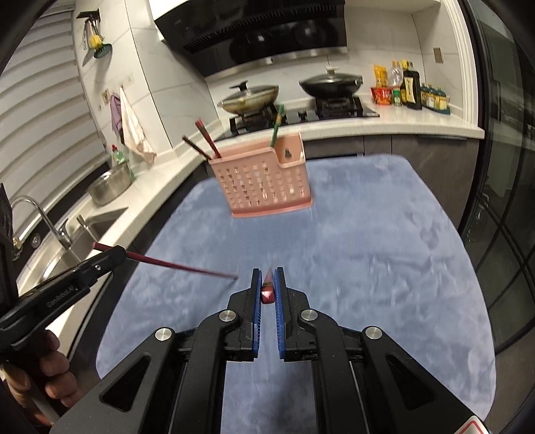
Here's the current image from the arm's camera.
<question>The green chopstick seen at 279,116 — depth?</question>
<answer>14.4 inches</answer>
<question>Could you tell me whether the pink perforated utensil basket seen at 262,180 would fit into a gap 3 inches wide?</question>
<answer>no</answer>
<question>Tell me which of the blue cloth seen at 376,253 and the pink perforated utensil basket seen at 262,180 is more distant from the lens.</question>
<answer>the pink perforated utensil basket</answer>
